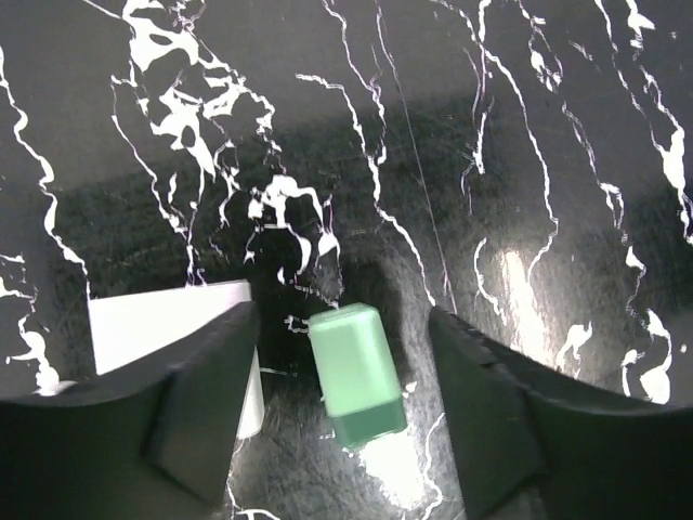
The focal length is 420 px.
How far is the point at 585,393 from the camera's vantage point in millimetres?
75

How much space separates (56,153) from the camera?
6.78 inches

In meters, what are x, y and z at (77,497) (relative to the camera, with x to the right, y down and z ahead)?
(-0.037, 0.032, 0.057)

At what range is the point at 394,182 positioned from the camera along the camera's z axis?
18.8 cm

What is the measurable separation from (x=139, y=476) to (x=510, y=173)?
0.18 m

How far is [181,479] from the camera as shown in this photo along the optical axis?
0.276 ft

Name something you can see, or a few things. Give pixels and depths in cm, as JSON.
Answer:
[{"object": "small green block", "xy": [357, 374], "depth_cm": 14.4}]

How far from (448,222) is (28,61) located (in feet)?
0.62

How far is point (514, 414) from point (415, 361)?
112 millimetres

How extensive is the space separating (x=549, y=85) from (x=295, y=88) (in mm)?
119

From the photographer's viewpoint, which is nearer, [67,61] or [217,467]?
[217,467]

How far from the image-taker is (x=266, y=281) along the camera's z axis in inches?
7.14

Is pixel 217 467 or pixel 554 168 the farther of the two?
pixel 554 168

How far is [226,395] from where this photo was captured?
11.5 centimetres

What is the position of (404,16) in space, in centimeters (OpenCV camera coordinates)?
(2.6, -11.2, 19.0)

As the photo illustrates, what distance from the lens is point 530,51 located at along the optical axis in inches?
7.74

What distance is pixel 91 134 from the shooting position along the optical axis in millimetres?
174
